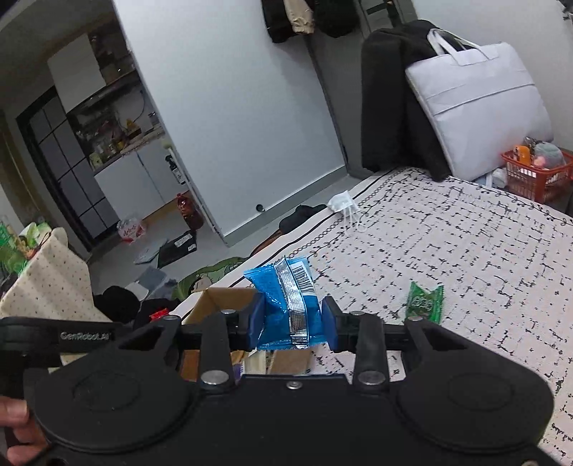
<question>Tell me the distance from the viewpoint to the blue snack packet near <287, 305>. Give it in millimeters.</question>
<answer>141 mm</answer>
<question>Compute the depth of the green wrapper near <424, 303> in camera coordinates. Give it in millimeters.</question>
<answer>306 mm</answer>
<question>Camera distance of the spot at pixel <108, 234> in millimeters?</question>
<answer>2693 mm</answer>
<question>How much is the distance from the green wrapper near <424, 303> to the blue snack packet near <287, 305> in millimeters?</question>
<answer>244 mm</answer>
